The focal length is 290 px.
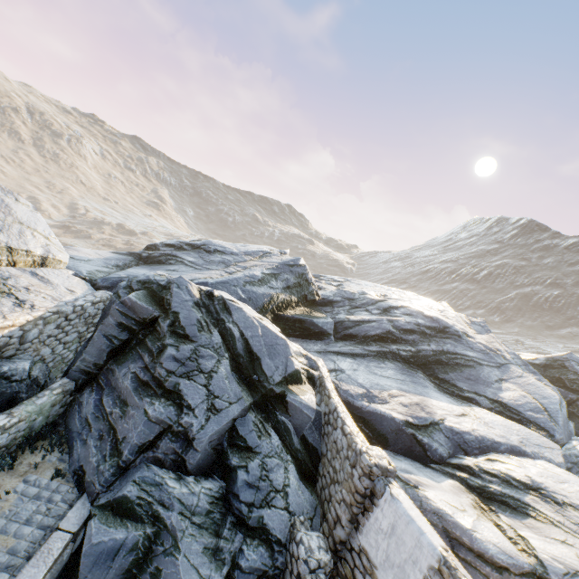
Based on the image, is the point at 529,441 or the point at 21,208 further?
the point at 21,208

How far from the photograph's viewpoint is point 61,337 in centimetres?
854

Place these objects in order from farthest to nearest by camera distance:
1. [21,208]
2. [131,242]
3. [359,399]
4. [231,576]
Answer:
[131,242], [21,208], [359,399], [231,576]

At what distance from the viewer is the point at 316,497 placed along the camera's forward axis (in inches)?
300

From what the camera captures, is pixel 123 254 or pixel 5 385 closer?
pixel 5 385

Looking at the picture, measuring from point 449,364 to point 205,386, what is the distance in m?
13.6

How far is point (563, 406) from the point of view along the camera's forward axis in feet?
48.6

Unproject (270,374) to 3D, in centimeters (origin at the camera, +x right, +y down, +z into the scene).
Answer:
(-56, 248, 841)

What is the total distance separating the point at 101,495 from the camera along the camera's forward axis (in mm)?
6098

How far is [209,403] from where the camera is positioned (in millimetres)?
7062

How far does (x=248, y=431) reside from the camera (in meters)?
7.39

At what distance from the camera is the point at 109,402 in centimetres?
765

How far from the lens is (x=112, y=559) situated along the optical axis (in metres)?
5.21

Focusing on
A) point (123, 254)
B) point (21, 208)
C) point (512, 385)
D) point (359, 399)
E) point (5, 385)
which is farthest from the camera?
point (123, 254)

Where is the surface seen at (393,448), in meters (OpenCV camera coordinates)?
(3.57, 5.43, 9.90)

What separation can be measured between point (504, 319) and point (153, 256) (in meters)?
83.8

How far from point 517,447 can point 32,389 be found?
1549 centimetres

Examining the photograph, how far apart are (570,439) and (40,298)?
2351 cm

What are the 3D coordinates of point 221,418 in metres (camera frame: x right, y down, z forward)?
(-1.64, 3.09, 6.93)

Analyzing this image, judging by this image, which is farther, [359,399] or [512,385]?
[512,385]

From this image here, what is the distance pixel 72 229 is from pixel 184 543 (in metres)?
73.6

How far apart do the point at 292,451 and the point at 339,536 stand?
7.49 feet

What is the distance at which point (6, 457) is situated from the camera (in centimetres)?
642
